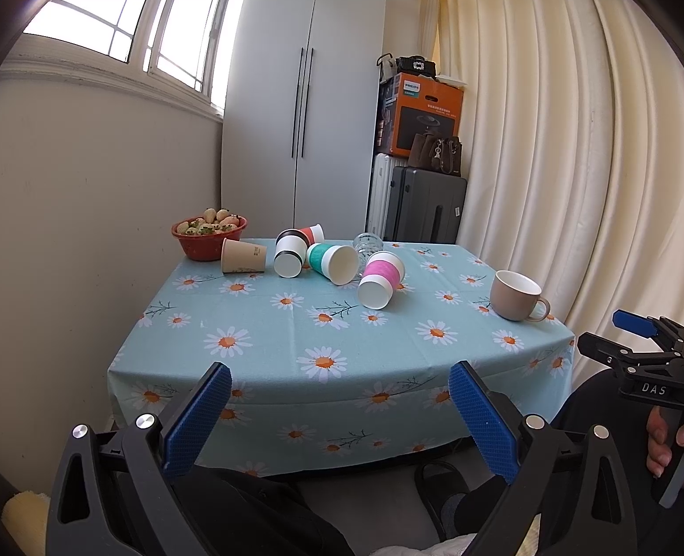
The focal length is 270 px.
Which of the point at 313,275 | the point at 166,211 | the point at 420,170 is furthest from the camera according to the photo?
the point at 420,170

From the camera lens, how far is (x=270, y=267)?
22.03 inches

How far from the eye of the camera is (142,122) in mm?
597

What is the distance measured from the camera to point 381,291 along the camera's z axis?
420mm

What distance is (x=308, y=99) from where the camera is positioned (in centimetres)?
146.2

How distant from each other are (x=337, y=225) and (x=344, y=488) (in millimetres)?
1625

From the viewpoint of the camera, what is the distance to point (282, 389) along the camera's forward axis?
0.288 m

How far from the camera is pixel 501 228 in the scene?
1.169m

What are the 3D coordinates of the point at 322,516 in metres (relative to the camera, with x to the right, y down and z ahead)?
(-0.043, 0.513, 0.419)

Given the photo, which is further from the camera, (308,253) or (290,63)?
(290,63)

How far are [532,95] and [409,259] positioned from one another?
3.450 ft

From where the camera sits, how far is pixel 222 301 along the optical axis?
1.383ft

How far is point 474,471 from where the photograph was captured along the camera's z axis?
516 mm

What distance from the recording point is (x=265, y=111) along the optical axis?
1.445 meters

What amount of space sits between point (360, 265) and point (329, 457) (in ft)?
1.191

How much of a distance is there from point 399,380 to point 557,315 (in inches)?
34.92

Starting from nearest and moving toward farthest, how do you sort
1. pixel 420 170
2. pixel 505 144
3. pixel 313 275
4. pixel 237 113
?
pixel 313 275 → pixel 505 144 → pixel 420 170 → pixel 237 113

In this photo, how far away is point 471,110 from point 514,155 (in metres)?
0.493

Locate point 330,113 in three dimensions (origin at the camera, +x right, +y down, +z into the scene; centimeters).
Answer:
(-7.1, -106.0, 152.8)

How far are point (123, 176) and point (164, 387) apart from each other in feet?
2.258

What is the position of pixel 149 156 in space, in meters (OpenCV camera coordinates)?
(-0.670, -0.433, 0.710)

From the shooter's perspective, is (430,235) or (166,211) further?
(430,235)

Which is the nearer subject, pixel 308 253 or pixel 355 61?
pixel 308 253
